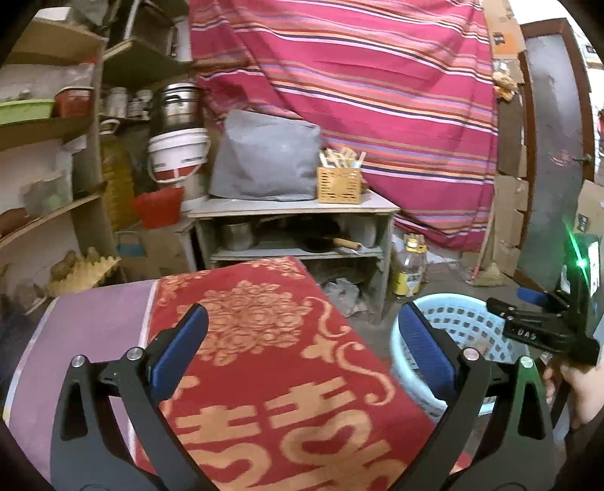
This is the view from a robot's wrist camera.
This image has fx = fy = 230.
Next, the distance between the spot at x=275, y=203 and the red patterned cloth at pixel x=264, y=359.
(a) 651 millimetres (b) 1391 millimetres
(a) 651 millimetres
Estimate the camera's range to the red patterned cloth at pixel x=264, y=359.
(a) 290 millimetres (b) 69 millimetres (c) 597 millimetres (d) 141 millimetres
(a) 290 millimetres
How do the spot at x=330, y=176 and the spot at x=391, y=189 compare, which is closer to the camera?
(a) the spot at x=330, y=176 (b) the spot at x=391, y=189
(a) the spot at x=330, y=176
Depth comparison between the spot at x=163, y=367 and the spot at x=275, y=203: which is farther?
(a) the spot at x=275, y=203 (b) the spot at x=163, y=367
(a) the spot at x=275, y=203
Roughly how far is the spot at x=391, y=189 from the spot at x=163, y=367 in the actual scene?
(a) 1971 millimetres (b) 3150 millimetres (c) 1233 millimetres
(c) 1233 millimetres
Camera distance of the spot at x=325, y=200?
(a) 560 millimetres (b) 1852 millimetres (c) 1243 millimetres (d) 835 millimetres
(d) 835 millimetres
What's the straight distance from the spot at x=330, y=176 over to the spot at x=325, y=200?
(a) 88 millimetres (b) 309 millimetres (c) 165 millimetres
(a) 88 millimetres
